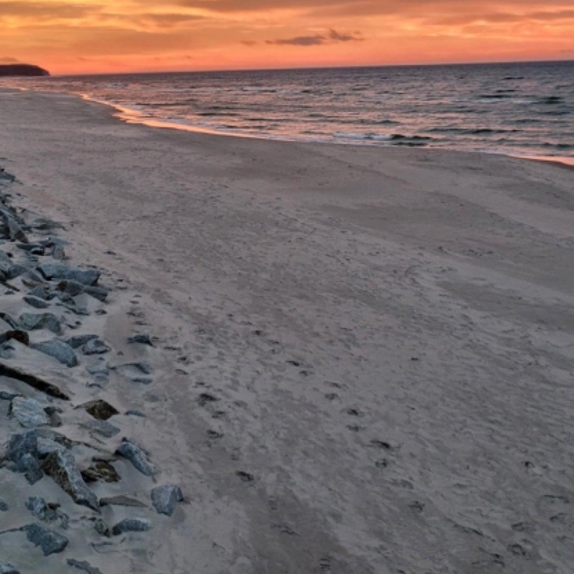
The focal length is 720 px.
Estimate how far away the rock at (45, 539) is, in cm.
360.8
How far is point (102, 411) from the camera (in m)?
5.357
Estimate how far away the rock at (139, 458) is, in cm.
480.1
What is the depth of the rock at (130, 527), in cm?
408.6
